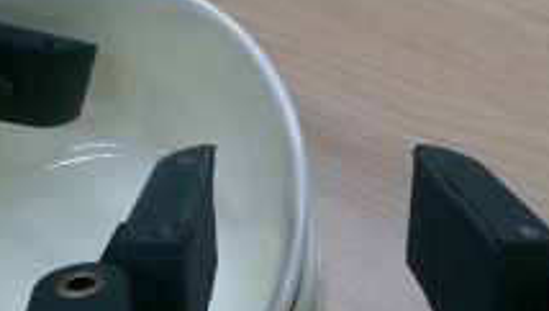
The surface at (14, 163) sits 173 mm from the camera.
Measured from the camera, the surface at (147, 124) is 168 mm away.
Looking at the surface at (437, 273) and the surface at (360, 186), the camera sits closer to the surface at (437, 273).
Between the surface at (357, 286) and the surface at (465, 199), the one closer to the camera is the surface at (465, 199).
